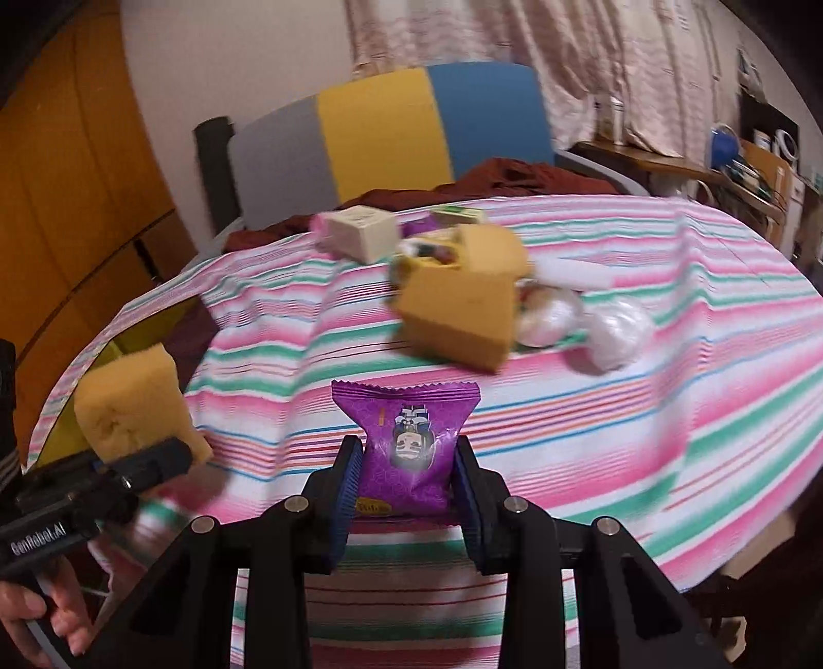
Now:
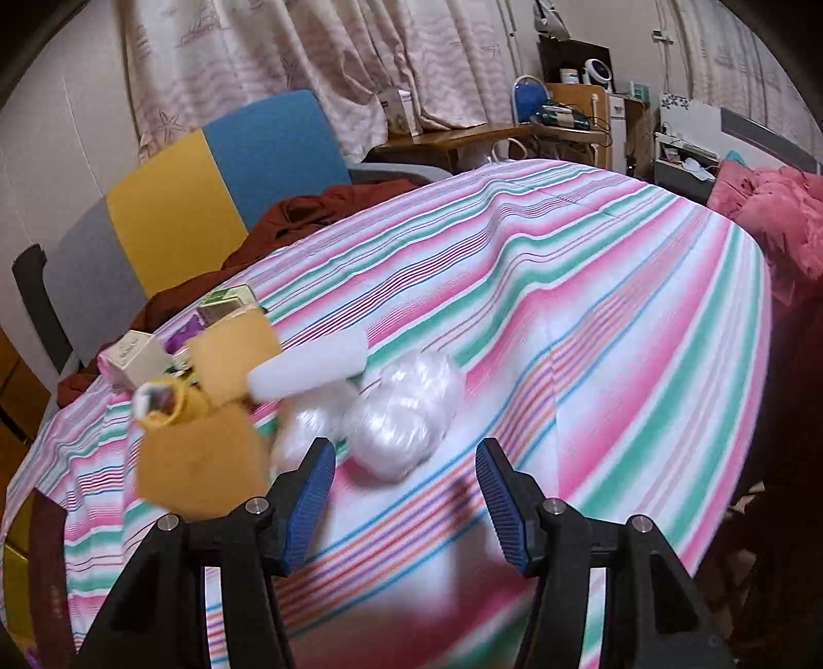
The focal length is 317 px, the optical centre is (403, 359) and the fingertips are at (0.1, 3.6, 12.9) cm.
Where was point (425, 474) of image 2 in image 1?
[620, 376]
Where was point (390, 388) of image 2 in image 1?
[621, 308]
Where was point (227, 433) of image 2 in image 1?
[500, 290]
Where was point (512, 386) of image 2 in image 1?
[678, 352]
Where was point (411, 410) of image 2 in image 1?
[633, 326]
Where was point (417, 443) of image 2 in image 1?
[631, 347]
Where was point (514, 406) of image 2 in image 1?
[677, 363]
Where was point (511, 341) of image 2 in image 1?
[682, 326]
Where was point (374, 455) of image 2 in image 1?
[608, 339]
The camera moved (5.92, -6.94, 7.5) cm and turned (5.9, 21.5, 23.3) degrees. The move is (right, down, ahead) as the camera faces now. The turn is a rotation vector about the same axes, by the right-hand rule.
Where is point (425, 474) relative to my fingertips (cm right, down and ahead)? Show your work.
Match in image 1: (620, 376)
Lens distortion: too large to triangulate
Depth by eye ~ 15.2 cm
Right of the camera ~ 1.1 cm
Down from the camera ~ 5.8 cm
Offset = (right, down, depth) - fingertips = (1.1, 5.8, 15.2) - (0.1, 3.6, 12.9) = (1.0, 2.2, 2.3) cm
Would the fingertips close on that exact spot? no
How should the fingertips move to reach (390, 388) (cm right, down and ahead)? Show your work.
Match in image 1: (621, 308)
Lens distortion: too large to triangulate
Depth by eye ~ 14.9 cm
Right of the camera = (x - centre x) * depth / focal length = (390 - 403) * 14.9 / 317 = -0.6 cm
Down from the camera = (y - centre y) * depth / focal length = (388 - 359) * 14.9 / 317 = 1.4 cm
Offset = (right, down, depth) - fingertips = (-0.6, 1.4, 14.9) - (0.1, 3.6, 12.9) = (-0.7, -2.2, 2.0) cm
Would the fingertips close on that exact spot? no
